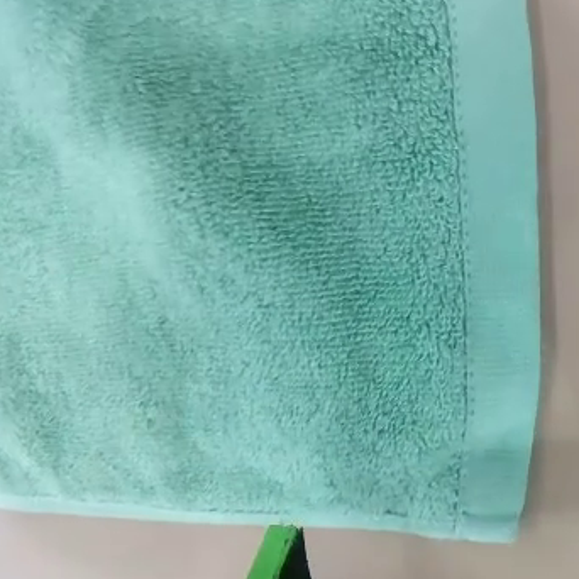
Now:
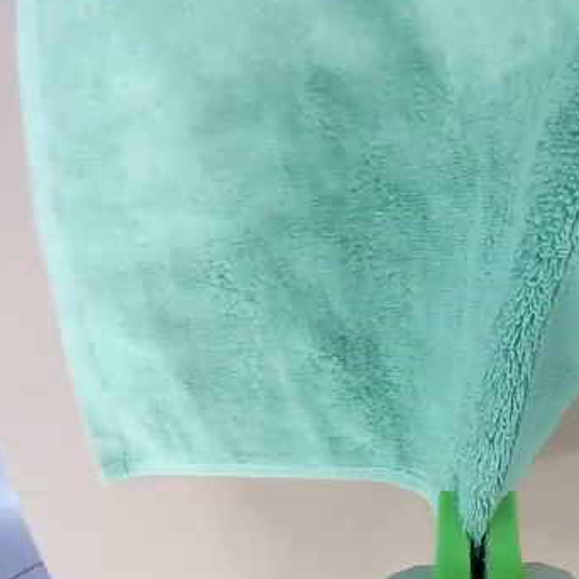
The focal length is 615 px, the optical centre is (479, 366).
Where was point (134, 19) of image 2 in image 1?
out of view
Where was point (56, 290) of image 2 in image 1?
out of view
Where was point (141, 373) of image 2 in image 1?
out of view
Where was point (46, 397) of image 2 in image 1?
out of view
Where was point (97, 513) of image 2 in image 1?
out of view
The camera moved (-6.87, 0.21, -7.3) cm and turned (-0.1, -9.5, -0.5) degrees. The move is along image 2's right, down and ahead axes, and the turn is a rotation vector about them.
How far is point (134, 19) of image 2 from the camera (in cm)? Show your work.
Same point in image 1: out of view, so can't triangulate
Depth by eye: about 21.6 cm
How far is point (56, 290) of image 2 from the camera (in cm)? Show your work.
Same point in image 1: out of view, so can't triangulate
Depth by eye: about 27.6 cm
